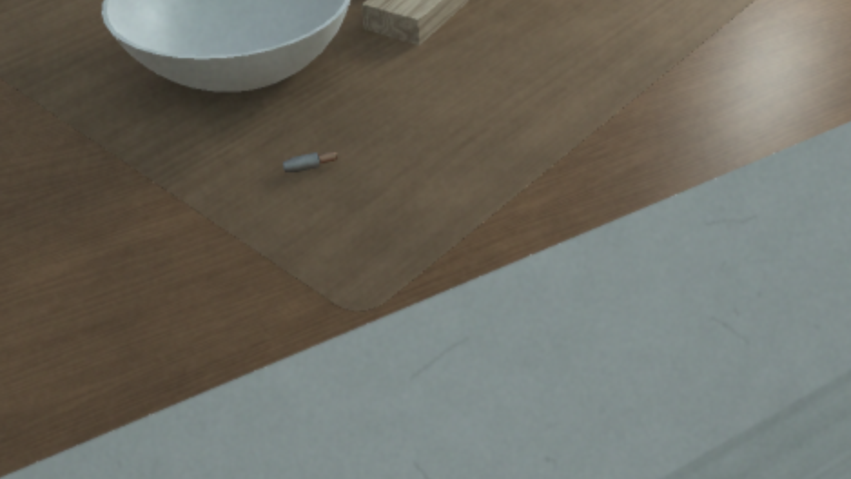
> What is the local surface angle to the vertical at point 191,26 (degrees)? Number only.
52
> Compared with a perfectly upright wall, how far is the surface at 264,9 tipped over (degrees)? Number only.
50
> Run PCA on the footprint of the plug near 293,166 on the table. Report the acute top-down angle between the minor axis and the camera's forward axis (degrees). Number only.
18
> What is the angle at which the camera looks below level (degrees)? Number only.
43
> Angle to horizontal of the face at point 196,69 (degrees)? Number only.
66
